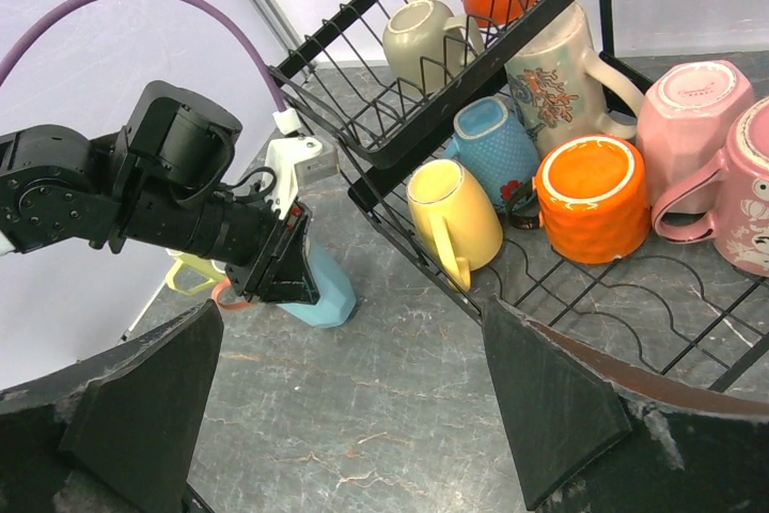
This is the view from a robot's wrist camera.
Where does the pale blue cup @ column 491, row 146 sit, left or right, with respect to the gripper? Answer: right
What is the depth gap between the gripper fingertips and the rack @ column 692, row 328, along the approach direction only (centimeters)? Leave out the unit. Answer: 11.4
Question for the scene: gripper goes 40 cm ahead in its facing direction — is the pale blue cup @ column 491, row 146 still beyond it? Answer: no
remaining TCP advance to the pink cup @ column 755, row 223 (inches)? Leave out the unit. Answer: 5.4
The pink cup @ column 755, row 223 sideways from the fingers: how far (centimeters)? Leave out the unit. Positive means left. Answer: -27.9
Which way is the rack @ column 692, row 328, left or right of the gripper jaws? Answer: right
